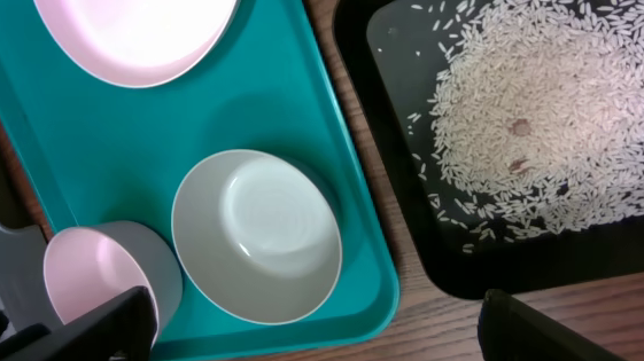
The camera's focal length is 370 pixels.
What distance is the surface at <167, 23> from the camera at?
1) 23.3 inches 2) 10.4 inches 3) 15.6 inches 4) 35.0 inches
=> 2) 10.4 inches
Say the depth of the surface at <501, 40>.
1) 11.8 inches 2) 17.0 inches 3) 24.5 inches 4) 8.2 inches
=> 4) 8.2 inches
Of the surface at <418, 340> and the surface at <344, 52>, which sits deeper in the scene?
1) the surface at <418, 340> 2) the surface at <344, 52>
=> 1) the surface at <418, 340>
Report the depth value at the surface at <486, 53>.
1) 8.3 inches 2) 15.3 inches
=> 1) 8.3 inches
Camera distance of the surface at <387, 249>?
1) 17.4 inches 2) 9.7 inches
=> 2) 9.7 inches
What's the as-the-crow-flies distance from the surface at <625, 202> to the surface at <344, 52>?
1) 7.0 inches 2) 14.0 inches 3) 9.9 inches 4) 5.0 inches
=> 1) 7.0 inches
